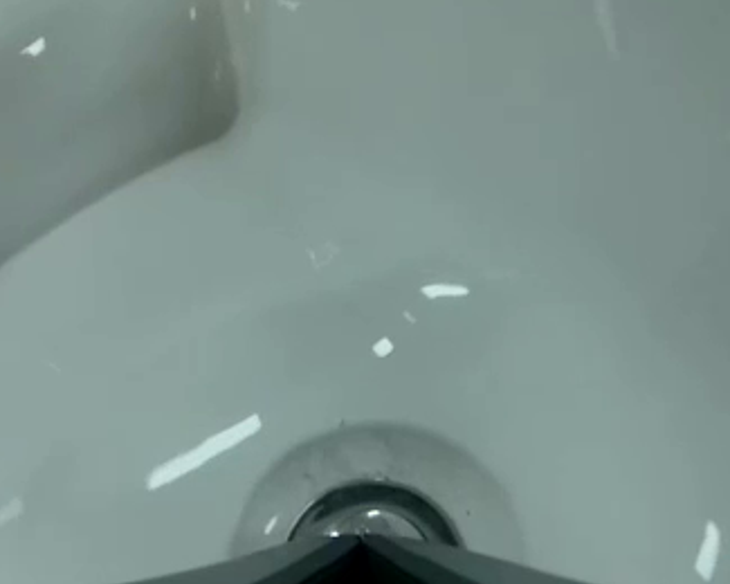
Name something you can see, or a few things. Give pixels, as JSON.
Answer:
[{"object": "drain stopper", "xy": [367, 522]}, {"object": "recessed step", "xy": [23, 115]}]

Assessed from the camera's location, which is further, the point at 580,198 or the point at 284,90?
the point at 284,90

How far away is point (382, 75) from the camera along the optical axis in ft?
1.029

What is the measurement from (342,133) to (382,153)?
45 mm

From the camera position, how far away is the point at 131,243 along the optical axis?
0.270 metres

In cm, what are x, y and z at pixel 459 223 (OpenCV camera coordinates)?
(7.4, -5.6, 26.8)

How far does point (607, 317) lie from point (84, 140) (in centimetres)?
54.3

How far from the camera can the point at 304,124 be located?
317mm

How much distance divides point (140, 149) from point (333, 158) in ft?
0.758

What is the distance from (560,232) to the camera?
259 millimetres

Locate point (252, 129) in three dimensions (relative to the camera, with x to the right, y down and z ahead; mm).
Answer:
(-110, -166, 327)

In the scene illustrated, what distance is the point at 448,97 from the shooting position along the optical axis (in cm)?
29.6

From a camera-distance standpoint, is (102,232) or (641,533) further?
(102,232)

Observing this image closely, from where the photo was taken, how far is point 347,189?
0.935 feet

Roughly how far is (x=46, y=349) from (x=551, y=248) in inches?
16.80

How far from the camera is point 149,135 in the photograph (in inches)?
13.59

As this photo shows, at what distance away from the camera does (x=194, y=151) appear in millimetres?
331

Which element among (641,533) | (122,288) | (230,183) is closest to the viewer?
(641,533)
